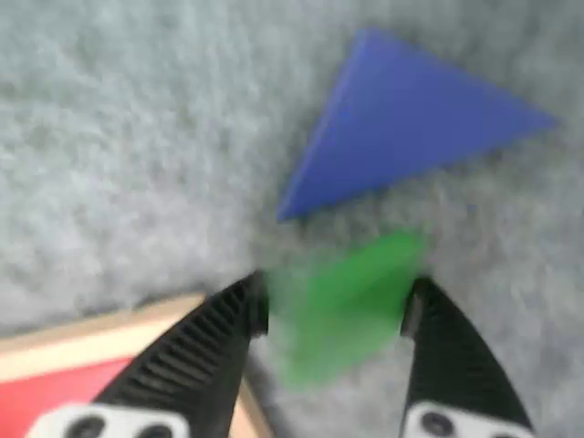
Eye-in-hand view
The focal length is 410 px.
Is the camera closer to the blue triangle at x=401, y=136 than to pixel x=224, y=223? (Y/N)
Y.
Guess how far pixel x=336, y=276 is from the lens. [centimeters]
Maybe 9.9 cm.
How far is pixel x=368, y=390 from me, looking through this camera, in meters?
The depth is 0.136 m.
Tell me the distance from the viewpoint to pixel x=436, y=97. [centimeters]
8.8 cm or so.
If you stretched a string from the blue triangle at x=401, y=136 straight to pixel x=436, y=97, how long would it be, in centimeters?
Estimated: 1.1 cm.
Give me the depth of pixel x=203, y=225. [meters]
Maybe 0.114 m.
